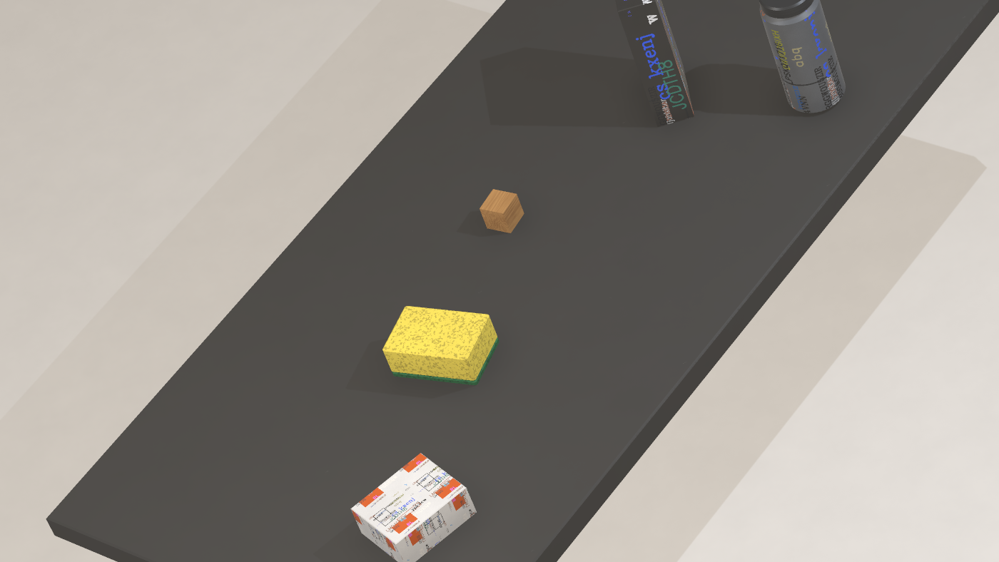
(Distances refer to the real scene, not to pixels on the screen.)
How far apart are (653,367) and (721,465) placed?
753 mm

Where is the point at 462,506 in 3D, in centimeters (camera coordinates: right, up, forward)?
(-3.5, -21.7, 416.1)

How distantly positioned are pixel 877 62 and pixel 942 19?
0.085 metres

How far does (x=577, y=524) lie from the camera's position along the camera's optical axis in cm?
415.3

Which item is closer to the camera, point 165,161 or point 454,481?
point 454,481

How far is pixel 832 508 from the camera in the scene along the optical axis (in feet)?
16.047

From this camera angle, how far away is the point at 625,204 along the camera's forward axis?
442.5 cm

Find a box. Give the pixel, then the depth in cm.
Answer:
(656,59), 443.0 cm

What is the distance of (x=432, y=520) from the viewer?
13.593 ft

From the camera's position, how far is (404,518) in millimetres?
4146

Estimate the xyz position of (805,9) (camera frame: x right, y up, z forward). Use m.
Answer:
(0.308, 0.273, 4.347)

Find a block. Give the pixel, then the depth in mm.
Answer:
[501,211], 4425 mm

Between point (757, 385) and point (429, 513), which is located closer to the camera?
point (429, 513)

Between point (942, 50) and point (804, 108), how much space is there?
15.8cm

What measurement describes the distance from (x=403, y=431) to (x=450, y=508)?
156mm

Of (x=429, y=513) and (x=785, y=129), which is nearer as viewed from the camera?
(x=429, y=513)

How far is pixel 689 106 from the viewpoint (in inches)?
176.32

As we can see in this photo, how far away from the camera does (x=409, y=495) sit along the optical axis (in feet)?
13.666

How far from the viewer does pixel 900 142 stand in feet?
17.323
